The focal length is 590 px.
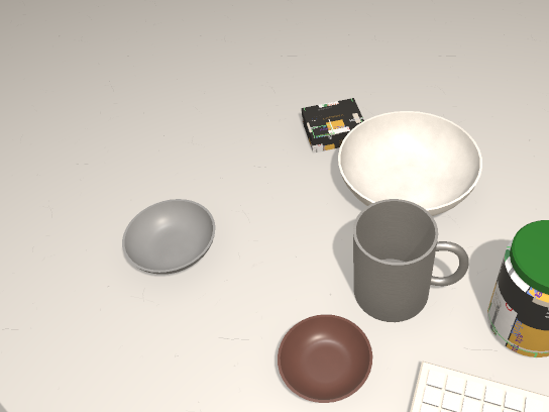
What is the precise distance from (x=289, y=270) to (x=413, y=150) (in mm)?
254

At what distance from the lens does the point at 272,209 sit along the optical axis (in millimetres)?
780

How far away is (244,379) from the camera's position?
628mm

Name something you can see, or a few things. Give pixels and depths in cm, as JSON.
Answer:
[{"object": "bowl", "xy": [325, 358], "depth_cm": 62.7}, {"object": "box", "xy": [330, 123], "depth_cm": 83.5}]

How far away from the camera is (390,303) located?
2.041 feet

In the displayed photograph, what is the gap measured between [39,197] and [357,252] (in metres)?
0.479

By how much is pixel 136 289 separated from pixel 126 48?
0.524 metres

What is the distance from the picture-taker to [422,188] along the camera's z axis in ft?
2.528

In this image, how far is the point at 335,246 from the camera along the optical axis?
2.389 ft

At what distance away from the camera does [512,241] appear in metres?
0.569

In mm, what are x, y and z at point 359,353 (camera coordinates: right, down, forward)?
(90, 156, 620)

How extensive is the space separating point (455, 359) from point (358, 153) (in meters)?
0.308

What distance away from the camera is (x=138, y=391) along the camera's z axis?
2.078 feet

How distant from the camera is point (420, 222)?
627 millimetres

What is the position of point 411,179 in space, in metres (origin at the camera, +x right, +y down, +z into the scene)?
(0.185, -0.036, 0.783)
